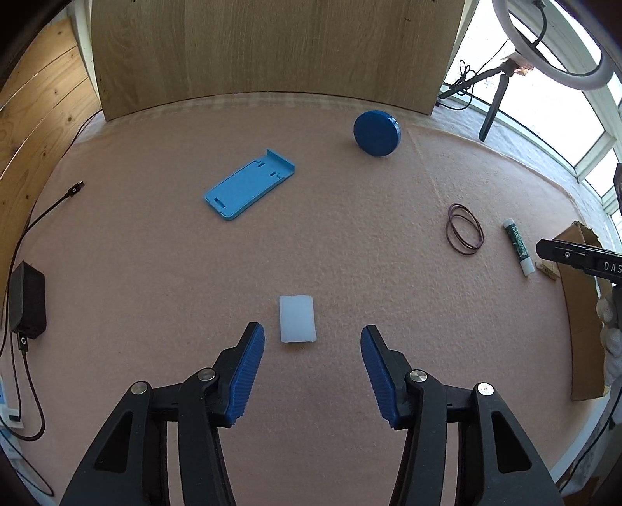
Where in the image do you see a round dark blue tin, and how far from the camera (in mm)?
(377, 133), 206 mm

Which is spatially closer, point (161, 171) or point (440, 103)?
point (161, 171)

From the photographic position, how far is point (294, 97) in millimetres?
272

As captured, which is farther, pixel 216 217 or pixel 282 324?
pixel 216 217

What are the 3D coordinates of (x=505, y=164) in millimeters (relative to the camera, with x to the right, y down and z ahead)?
(339, -177, 289)

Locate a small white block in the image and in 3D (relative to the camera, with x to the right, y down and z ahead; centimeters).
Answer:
[296, 319], at (-0.9, 3.3, 14.3)

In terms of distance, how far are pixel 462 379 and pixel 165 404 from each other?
0.194 m

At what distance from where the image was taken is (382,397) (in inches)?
2.95

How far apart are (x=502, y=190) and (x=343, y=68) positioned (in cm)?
28.3

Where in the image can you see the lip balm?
(518, 246)

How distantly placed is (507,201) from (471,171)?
0.226 ft

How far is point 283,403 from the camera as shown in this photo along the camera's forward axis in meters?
0.131

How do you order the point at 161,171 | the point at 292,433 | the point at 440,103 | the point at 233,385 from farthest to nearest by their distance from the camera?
the point at 440,103
the point at 161,171
the point at 292,433
the point at 233,385

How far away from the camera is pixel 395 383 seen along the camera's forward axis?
71mm

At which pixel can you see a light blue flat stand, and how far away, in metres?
(249, 186), 0.188 metres

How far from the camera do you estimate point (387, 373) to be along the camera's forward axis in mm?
77

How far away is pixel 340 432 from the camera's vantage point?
12.6 centimetres

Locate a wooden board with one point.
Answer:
[272,51]

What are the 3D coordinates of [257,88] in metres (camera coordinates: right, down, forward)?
(-0.078, -0.250, 0.265)

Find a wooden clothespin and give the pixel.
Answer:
(547,269)

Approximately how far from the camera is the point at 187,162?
0.661 feet

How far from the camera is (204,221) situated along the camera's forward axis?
0.176 meters

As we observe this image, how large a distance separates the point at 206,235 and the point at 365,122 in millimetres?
183
